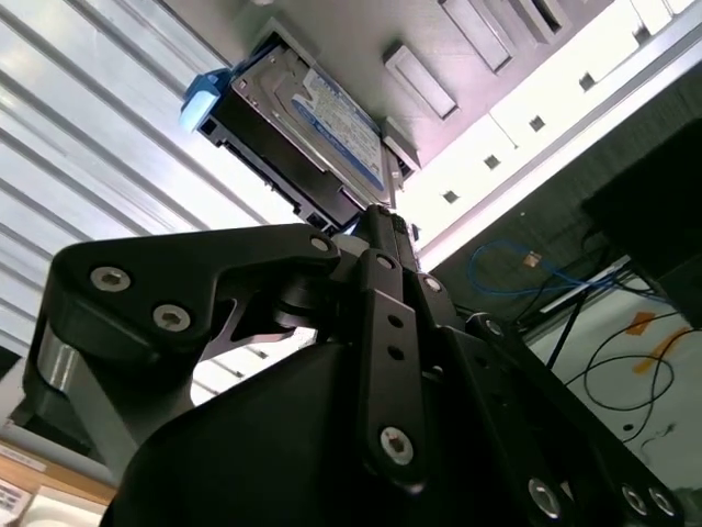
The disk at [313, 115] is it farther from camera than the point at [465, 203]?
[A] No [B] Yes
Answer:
A
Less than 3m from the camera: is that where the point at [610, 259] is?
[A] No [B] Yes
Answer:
B
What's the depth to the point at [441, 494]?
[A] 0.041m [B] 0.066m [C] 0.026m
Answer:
B
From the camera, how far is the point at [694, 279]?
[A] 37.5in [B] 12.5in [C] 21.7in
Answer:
A
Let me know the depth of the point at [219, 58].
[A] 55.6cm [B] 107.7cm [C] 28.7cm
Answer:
C
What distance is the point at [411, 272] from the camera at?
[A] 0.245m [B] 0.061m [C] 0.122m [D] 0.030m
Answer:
C
